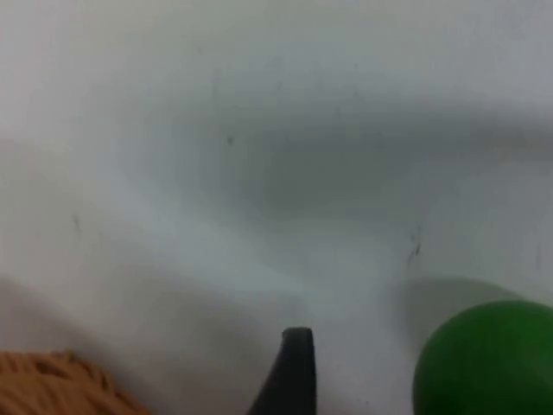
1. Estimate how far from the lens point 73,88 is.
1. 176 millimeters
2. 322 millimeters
1.
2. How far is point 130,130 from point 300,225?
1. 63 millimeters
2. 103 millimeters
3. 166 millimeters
1.
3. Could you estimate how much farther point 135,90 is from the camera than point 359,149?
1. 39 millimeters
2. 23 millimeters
2.
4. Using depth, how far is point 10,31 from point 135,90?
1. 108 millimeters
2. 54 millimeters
2.
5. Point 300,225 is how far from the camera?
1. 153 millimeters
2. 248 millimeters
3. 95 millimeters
1.
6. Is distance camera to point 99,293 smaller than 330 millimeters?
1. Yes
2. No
1.
